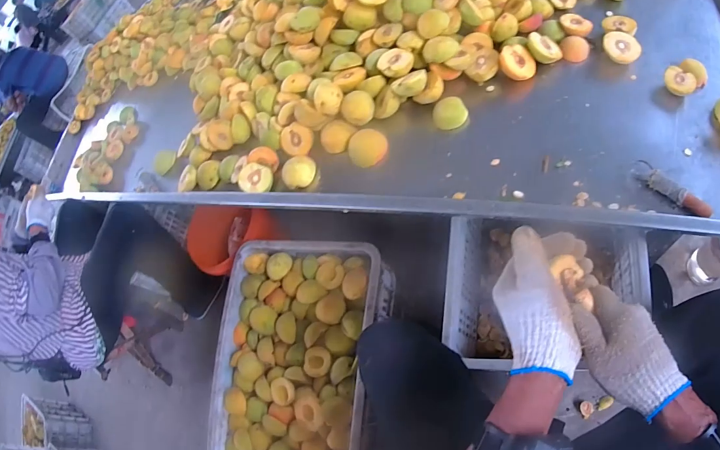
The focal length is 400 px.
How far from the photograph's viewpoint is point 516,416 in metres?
0.30

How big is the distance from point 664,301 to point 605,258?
0.603 feet

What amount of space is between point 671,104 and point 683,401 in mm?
527

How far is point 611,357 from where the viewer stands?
29.3 centimetres

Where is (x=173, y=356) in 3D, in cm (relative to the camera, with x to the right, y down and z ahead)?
(-66.4, 43.0, 123.7)

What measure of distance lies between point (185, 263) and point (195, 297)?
11.1 cm

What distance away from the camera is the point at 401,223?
3.464 feet

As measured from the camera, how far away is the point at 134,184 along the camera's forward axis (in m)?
0.99

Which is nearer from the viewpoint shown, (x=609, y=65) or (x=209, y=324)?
(x=609, y=65)

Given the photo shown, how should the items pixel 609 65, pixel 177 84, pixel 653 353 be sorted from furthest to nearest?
pixel 177 84 → pixel 609 65 → pixel 653 353

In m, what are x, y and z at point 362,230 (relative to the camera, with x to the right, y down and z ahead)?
(0.006, 0.016, 1.083)

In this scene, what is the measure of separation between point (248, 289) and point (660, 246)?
2.833ft

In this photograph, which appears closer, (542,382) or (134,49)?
(542,382)

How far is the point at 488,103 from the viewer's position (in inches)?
25.64

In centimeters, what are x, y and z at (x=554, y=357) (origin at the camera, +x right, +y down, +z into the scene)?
(16.3, 11.4, 30.2)

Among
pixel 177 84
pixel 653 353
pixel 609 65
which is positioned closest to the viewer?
pixel 653 353

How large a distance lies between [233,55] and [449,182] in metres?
0.74

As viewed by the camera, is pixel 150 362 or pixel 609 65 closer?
pixel 609 65

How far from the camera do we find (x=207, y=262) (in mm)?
1088

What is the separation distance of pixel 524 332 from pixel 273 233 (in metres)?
0.79

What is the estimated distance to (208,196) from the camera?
0.77 meters

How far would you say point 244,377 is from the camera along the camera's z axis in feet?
2.64

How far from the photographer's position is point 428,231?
1031mm
